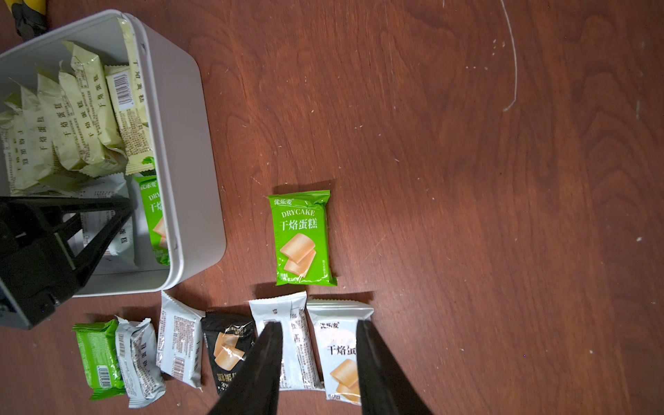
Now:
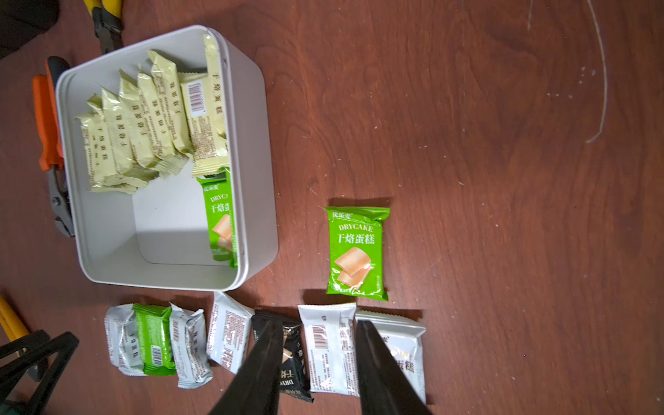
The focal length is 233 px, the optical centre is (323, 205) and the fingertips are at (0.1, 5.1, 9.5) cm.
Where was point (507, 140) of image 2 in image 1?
[434, 115]
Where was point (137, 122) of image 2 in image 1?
[59, 122]
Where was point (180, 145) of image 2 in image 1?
[106, 140]
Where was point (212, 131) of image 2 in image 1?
[141, 123]
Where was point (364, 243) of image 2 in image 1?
[307, 229]
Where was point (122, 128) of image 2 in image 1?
[43, 130]
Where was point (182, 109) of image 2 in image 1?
[108, 102]
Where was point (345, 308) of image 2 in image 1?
[296, 299]
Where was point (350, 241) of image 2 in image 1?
[294, 228]
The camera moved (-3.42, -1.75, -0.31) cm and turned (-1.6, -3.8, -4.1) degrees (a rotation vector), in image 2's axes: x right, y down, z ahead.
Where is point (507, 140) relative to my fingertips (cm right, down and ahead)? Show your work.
Match in image 1: (434, 115)
Lens distortion: small
Corrected for the turn = (434, 115) rotated by (1.6, 3.8, 4.1) degrees = (462, 113)
Parallax in x = 462 - 507 = -45 px
Pixels from centre = 462 - 323 = 139 px
Depth = (focal length × move right - pixels from centre × move ahead) / parallax = (233 × (-3.42) - 139 × (-0.31)) / (-45) = (-796.86 - (-43.09)) / (-45) = -753.77 / (-45) = 16.8 cm
Right of the camera ≈ 13.3 cm
Down from the camera ≈ -4.3 cm
From the fingertips = (right, down, depth) - fingertips = (13.3, -4.3, 16.8) - (0.1, 5.1, 9.5) = (13.2, -9.4, 7.3) cm
Is that point where the fingertips would close? no
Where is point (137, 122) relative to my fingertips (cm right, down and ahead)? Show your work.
Match in image 1: (59, 122)
Lens distortion: small
Corrected for the turn = (59, 122) rotated by (1.6, 3.8, 4.1) degrees = (96, 103)
Parallax in x = 96 - 137 = -41 px
Pixels from centre = 96 - 323 = -227 px
Depth = (focal length × move right - pixels from centre × move ahead) / parallax = (233 × (-3.42) - (-227) × (-0.31)) / (-41) = (-796.86 - 70.37) / (-41) = -867.23 / (-41) = 21.2 cm
Right of the camera ≈ -17.0 cm
Down from the camera ≈ -7.0 cm
From the fingertips = (right, down, depth) - fingertips = (-17.0, -7.0, 21.2) - (0.1, 5.1, 9.5) = (-17.1, -12.1, 11.7) cm
Is that point where the fingertips would close? no
